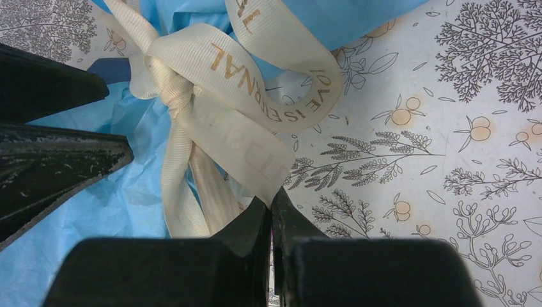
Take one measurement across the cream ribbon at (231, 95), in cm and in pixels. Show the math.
Actual size ≈ 8.2 cm
Edge pixels: (170, 114), (336, 63)
Size in the image = sqrt((336 - 170)^2 + (114 - 63)^2) = 174 px
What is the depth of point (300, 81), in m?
0.19
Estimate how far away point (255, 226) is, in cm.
8.8
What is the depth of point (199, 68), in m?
0.11
